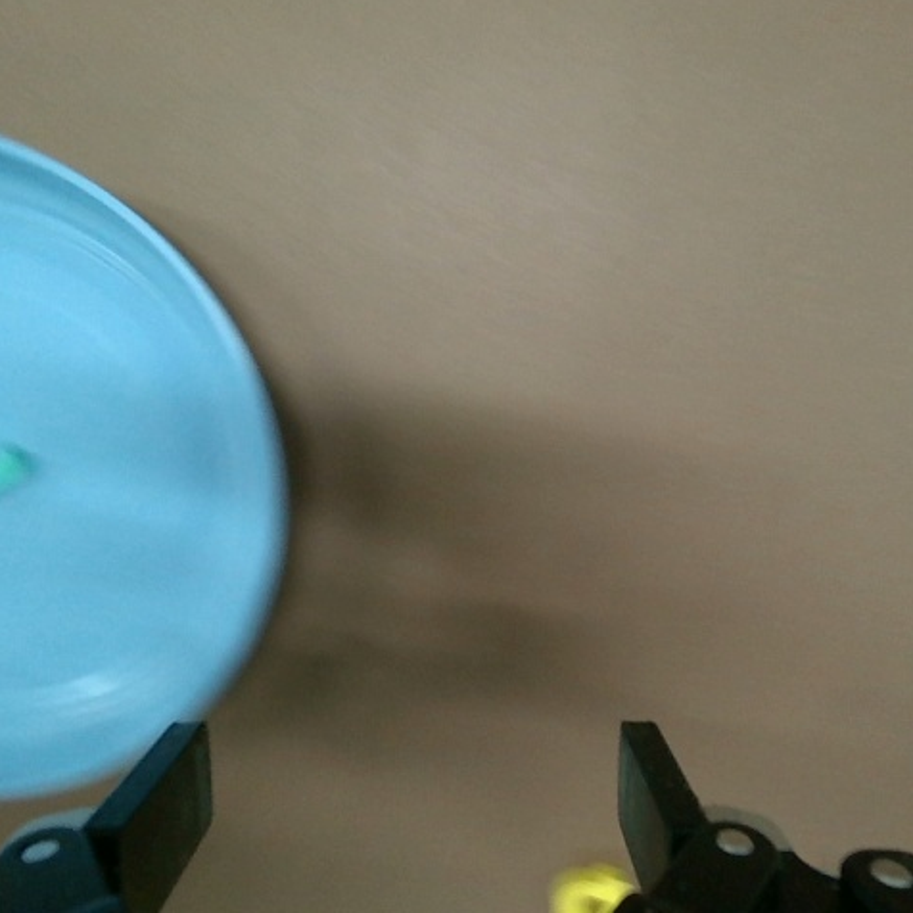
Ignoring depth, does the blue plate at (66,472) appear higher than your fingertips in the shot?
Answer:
yes
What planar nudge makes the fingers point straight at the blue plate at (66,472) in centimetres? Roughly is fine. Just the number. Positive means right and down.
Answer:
[-11, -5]
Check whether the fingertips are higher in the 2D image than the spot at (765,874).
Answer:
yes
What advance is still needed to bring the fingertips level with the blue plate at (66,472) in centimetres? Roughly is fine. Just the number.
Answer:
7
